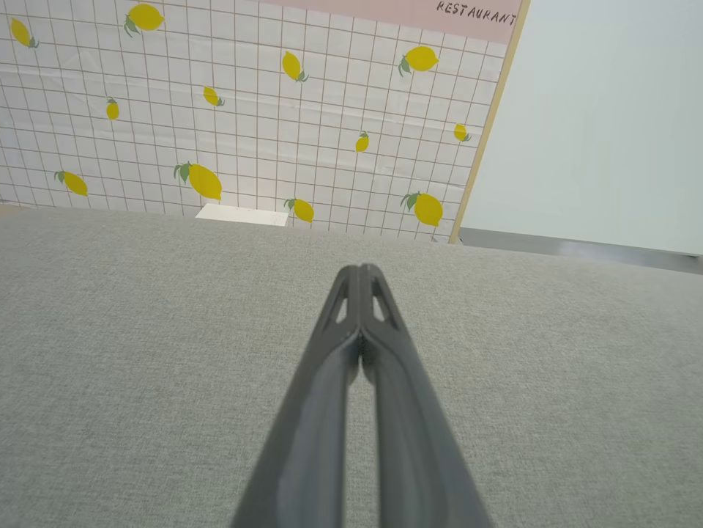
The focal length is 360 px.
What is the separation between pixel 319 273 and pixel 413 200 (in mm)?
654

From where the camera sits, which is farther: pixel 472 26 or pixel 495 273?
pixel 472 26

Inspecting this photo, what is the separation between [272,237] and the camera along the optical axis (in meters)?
0.424

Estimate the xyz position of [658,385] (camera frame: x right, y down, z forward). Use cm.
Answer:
(25.8, 10.2, 29.7)

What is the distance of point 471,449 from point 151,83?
36.95 inches

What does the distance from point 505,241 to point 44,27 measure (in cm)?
137.4

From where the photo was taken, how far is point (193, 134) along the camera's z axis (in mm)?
853

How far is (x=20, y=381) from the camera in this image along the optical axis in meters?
0.220

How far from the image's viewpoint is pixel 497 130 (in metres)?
1.000

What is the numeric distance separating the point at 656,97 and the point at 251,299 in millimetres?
1242

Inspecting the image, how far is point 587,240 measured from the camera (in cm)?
121.6

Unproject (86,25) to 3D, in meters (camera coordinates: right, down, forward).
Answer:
(-0.573, -0.514, 0.714)

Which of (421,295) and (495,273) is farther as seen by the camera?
(495,273)

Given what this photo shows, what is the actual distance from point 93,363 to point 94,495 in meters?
0.093

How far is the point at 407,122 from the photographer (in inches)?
33.38

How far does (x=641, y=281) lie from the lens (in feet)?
1.531

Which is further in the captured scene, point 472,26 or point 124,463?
point 472,26

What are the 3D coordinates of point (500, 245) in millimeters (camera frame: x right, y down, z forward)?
(515, -67, 1238)

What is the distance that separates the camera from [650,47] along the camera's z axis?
888mm

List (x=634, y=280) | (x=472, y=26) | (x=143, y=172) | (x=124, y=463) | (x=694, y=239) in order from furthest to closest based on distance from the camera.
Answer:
(x=694, y=239), (x=143, y=172), (x=472, y=26), (x=634, y=280), (x=124, y=463)

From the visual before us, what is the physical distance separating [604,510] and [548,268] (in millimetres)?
304

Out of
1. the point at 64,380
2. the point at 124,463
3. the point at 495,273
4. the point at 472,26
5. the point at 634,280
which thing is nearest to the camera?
the point at 124,463

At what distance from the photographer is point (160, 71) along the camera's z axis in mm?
771
